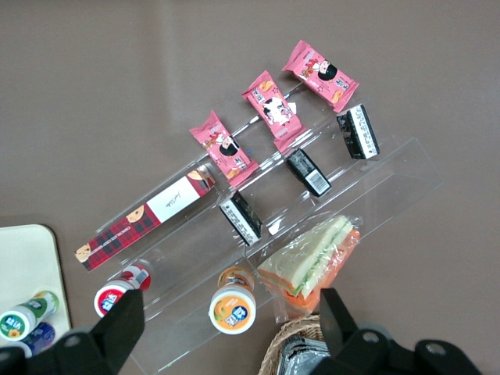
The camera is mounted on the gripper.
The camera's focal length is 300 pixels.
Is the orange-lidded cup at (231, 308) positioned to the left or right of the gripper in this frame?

Should be left.

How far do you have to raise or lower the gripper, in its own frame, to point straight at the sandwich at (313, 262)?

The gripper's vertical error to the sandwich at (313, 262), expressed in its own frame, is 5.8 centimeters down.

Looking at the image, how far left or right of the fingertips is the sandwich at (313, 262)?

Around 7.9 centimeters to the right.

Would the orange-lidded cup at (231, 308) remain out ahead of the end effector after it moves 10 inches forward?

no

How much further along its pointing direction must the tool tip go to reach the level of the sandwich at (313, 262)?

Looks like 19.1 centimeters.

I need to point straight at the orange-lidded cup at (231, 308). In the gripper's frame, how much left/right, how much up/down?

It's 1.7 centimeters to the left and 11.3 centimeters down in the gripper's frame.

